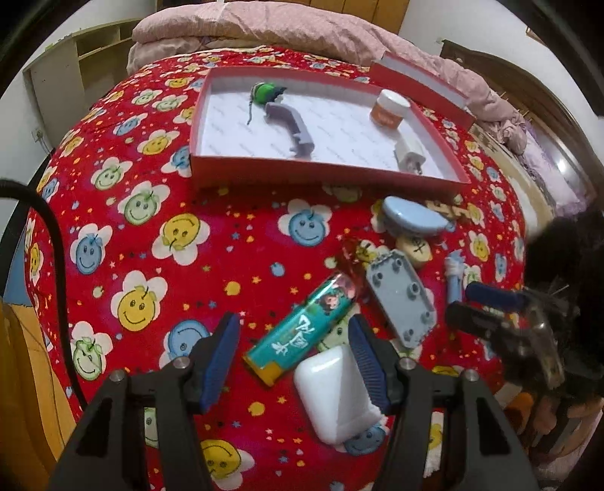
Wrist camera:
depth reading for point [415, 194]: 198 mm
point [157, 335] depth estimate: 115 mm
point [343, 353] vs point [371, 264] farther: point [371, 264]
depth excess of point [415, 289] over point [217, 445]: 63 mm
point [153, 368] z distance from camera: 106 mm
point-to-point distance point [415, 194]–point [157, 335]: 242 mm
